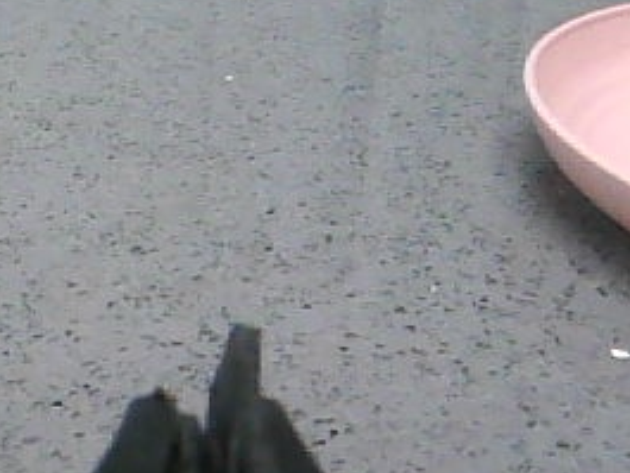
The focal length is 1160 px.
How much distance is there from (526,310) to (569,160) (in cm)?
4.6

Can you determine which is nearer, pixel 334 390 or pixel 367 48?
pixel 334 390

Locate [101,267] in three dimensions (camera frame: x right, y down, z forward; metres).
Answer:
(-0.051, 0.007, 0.276)

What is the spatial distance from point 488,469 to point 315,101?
17.7 centimetres

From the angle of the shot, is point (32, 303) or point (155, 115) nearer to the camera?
point (32, 303)

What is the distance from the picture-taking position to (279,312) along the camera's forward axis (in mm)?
264

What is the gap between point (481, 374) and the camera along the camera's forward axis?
0.248 metres

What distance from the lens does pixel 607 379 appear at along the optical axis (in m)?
0.249

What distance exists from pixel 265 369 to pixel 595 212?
0.115 m

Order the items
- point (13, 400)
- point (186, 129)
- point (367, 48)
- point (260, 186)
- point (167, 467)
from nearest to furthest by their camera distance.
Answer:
point (167, 467)
point (13, 400)
point (260, 186)
point (186, 129)
point (367, 48)

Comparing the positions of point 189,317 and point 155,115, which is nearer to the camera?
point 189,317

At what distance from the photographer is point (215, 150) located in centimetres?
33.7

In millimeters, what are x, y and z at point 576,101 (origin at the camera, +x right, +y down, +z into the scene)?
(76, -40, 350)

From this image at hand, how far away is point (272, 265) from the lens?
0.282 metres

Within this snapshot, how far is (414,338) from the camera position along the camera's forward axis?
0.258 meters

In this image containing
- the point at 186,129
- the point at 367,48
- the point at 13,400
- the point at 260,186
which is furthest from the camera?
the point at 367,48

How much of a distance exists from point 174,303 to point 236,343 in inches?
5.17

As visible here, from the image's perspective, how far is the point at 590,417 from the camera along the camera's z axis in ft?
0.778

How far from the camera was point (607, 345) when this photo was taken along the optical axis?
0.260 metres

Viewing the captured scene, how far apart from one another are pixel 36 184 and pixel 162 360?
0.294 feet

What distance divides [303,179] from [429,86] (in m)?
0.084

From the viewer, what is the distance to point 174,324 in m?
0.257

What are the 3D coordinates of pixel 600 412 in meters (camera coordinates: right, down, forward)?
(0.056, 0.035, 0.239)
